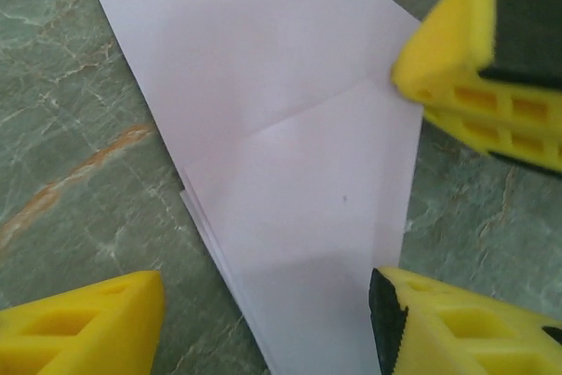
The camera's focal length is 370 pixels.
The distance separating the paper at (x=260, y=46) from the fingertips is 9.4cm.
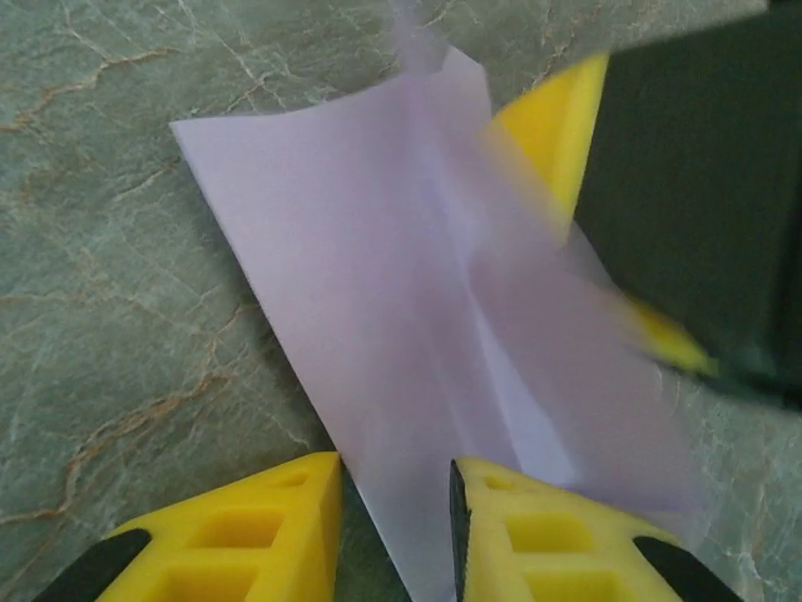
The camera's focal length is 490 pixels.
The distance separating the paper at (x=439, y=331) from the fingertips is 3.4cm.
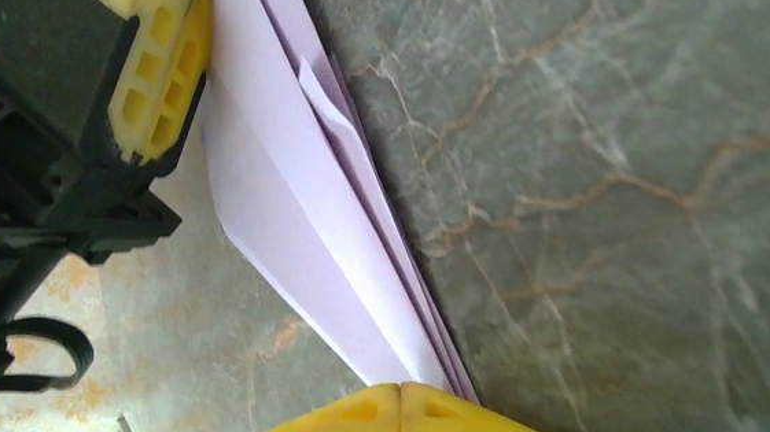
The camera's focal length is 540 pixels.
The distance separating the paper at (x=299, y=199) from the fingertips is 5.6cm.
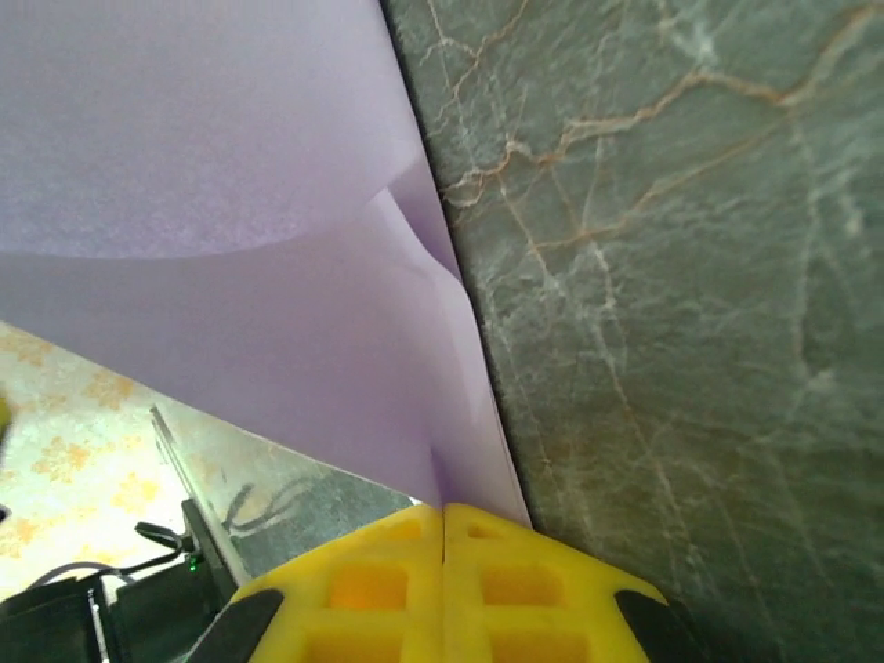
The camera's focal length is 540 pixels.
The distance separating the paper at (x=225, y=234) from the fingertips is 6.4cm.
